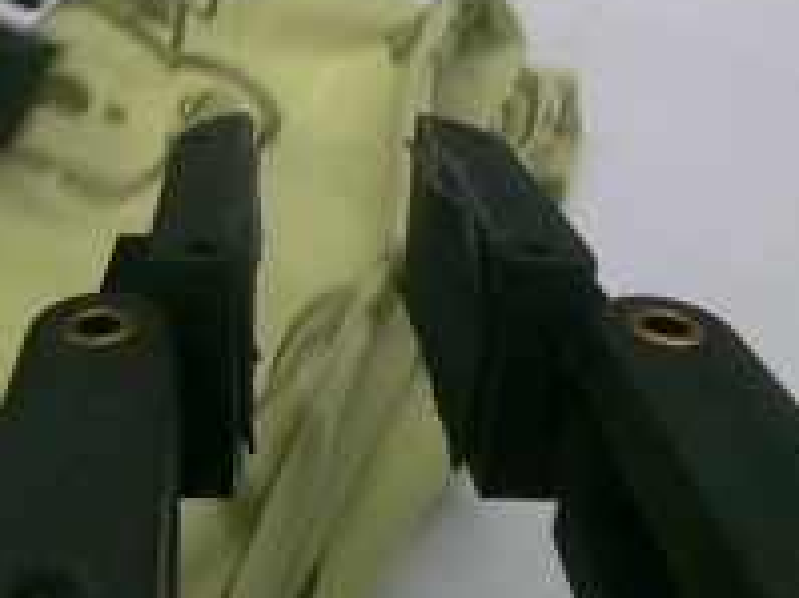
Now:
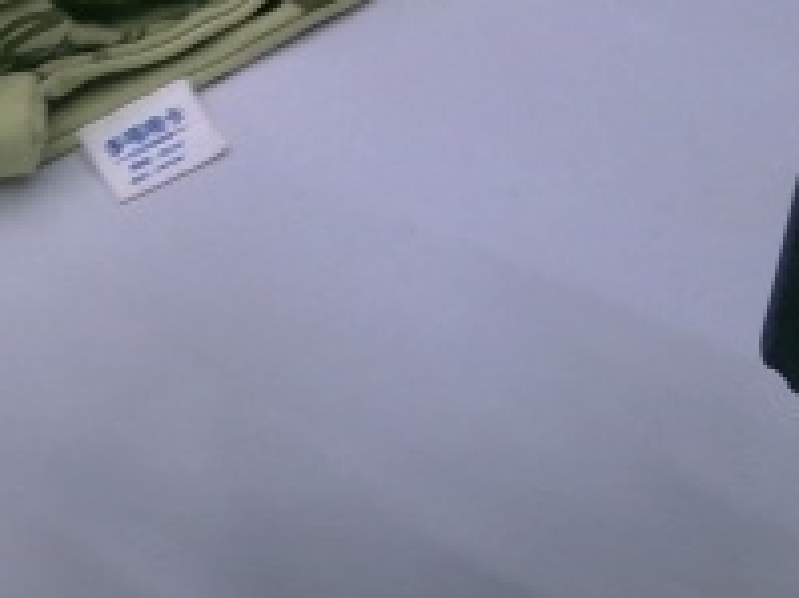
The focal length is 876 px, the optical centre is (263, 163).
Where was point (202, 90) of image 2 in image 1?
hidden
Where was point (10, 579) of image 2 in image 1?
out of view
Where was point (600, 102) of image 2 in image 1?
hidden
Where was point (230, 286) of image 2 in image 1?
out of view
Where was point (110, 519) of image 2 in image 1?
out of view
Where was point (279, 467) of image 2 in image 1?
out of view
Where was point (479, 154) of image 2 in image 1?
out of view
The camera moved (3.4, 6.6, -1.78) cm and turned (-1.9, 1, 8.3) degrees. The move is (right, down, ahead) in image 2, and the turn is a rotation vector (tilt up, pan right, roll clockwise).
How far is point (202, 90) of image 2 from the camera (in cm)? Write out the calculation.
Match in image 1: hidden, so can't triangulate
Depth ≈ 19.5 cm
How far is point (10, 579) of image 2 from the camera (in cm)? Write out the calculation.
Match in image 1: out of view, so can't triangulate
Depth ≈ 12.6 cm
